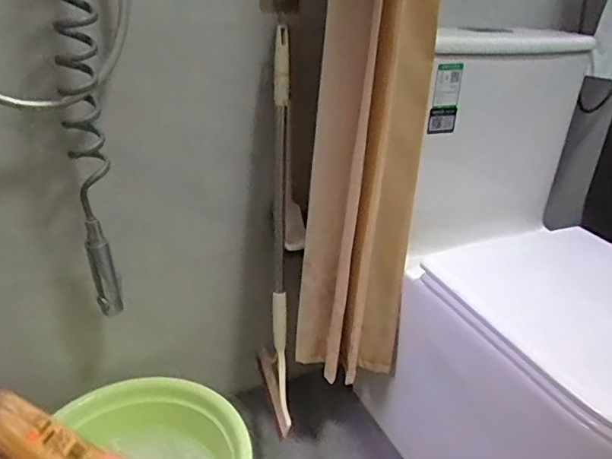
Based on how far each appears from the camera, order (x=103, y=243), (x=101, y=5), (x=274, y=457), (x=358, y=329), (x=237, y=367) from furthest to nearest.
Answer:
1. (x=237, y=367)
2. (x=274, y=457)
3. (x=358, y=329)
4. (x=103, y=243)
5. (x=101, y=5)

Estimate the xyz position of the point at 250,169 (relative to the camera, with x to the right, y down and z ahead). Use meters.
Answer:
(-0.094, -0.101, 0.852)

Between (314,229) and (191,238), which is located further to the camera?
(191,238)

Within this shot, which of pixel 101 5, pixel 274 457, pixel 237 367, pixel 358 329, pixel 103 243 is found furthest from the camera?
pixel 237 367

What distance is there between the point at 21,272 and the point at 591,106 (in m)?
1.078

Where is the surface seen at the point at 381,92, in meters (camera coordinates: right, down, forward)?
(0.103, -0.189, 0.689)

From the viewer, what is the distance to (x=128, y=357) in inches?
37.96

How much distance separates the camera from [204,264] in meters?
0.954

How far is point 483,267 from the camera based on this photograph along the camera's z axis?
927mm

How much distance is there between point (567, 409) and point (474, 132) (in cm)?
59.5

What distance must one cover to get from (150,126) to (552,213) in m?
0.958

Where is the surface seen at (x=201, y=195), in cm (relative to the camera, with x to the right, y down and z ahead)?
(-18.4, -5.9, 87.8)

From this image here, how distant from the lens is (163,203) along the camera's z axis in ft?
2.882

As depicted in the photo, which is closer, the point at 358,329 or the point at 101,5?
the point at 101,5

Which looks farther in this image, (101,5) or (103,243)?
(103,243)

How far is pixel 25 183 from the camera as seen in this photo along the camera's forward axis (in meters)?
0.733

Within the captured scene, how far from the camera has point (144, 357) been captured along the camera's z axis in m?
0.978

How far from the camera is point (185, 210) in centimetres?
89.1

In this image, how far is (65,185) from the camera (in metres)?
0.742

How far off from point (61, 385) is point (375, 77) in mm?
775

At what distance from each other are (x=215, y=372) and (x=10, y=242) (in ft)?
1.543

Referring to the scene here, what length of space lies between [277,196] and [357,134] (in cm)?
20.1

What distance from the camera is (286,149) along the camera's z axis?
823 mm
